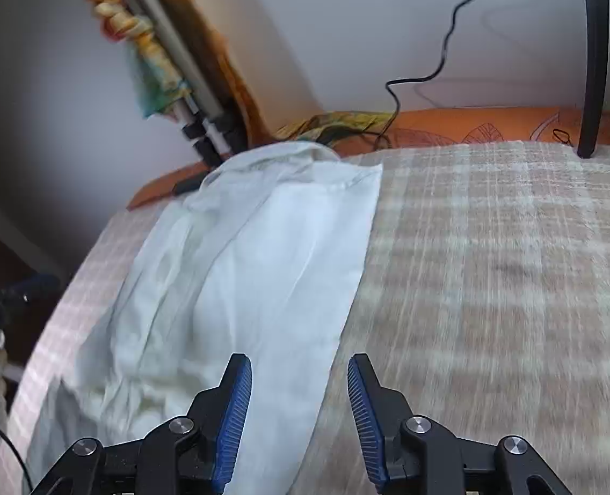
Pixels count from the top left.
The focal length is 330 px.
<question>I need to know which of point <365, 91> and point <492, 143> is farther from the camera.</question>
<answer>point <365, 91></answer>
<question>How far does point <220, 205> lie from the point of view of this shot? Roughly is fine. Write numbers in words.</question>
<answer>three hundred eleven millimetres</answer>
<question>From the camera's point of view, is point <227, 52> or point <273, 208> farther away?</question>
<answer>point <227, 52></answer>
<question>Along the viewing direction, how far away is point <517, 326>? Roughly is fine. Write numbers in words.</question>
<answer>one hundred thirty-five millimetres</answer>
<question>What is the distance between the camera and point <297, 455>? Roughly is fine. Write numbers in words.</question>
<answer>one hundred thirty-seven millimetres</answer>
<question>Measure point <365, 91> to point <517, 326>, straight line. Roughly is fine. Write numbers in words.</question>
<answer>two hundred seventy-two millimetres</answer>
